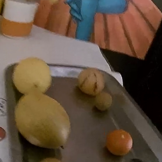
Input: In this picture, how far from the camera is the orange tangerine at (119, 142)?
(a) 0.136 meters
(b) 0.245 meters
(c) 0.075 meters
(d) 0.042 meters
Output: b
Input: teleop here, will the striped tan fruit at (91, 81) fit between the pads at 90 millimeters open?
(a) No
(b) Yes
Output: b
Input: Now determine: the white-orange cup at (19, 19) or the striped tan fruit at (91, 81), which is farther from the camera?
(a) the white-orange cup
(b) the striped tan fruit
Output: a
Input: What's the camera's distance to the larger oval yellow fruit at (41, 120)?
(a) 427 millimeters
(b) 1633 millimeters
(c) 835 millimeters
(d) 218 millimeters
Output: d
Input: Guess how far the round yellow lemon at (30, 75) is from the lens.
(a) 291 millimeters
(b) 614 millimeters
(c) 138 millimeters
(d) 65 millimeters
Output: a
